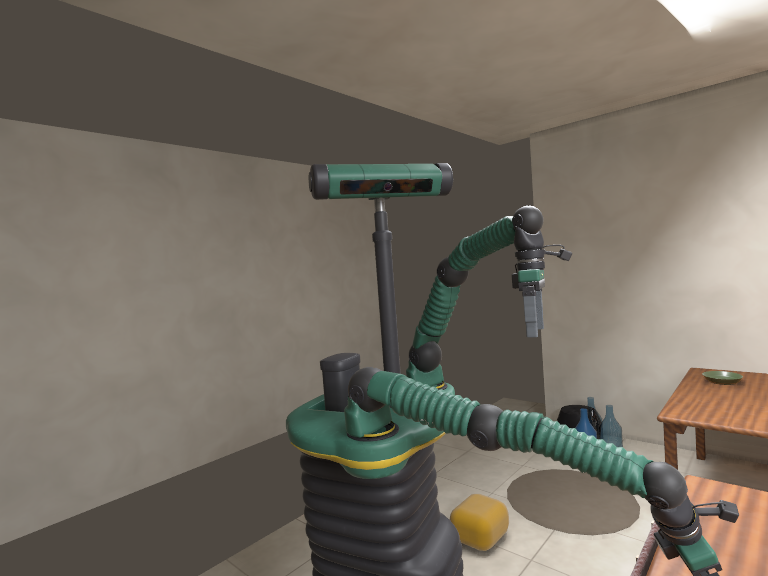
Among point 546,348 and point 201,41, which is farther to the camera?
point 546,348

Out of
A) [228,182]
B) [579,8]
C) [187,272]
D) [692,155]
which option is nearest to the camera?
[579,8]

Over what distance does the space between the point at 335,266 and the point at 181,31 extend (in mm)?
3608

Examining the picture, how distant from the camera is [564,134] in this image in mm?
4312

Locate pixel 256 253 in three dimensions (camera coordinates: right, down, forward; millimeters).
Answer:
(-1391, -376, 4801)

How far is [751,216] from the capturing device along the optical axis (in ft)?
11.27

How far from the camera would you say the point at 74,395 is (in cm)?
353.9

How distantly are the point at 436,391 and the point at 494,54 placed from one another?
2.48m

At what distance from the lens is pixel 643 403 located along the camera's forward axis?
4053 millimetres

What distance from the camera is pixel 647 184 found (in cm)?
388.2

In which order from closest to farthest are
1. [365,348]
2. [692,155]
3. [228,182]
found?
[692,155], [228,182], [365,348]

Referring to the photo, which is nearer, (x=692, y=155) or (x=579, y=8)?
(x=579, y=8)

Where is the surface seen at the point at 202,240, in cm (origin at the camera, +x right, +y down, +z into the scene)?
(-179.6, -47.0, 435.5)

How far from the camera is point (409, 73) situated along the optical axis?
2.89 metres

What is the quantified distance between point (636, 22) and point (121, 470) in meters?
4.94

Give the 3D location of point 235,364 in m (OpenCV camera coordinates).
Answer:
(-1.547, 0.797, 4.585)

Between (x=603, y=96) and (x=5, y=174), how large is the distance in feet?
15.31

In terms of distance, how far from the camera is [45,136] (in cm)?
343.9

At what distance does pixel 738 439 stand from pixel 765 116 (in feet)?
8.38

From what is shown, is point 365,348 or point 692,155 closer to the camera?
point 692,155

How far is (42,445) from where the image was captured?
3378 mm

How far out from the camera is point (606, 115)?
4052 millimetres

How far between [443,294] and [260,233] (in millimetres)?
3899
